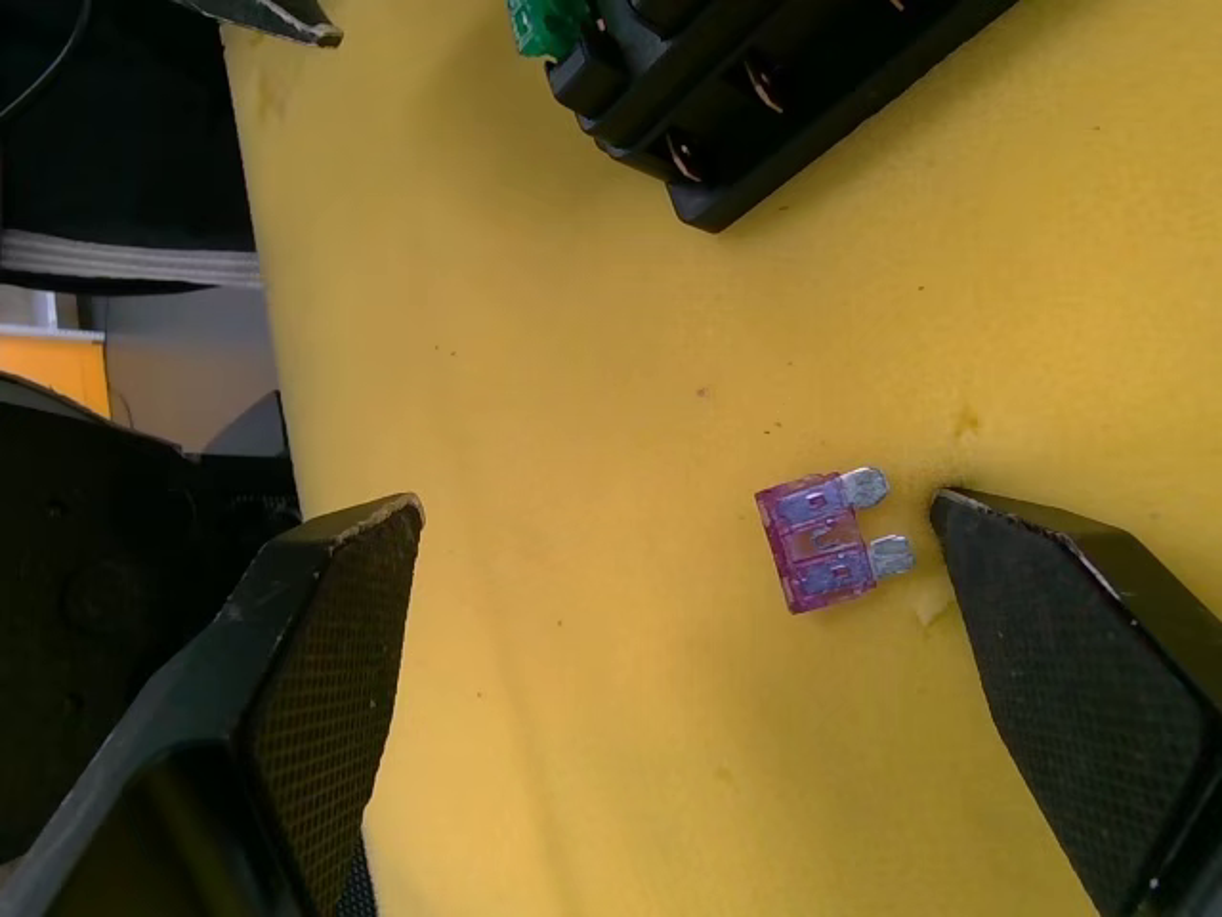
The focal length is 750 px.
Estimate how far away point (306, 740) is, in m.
0.065
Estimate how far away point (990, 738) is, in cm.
9.2
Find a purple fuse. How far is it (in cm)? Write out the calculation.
Position in the image: (825, 558)
Edge pixels: (818, 475), (855, 596)
Span in pixels = √((855 − 818)² + (596 − 475)²) = 127 px
Actual span ≈ 1.7 cm
Distance from the camera = focal length × actual span ÷ span in pixels = 750 × 1.7 ÷ 127 = 10.0 cm
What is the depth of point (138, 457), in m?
0.280
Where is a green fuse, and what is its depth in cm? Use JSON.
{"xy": [562, 29], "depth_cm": 9.8}
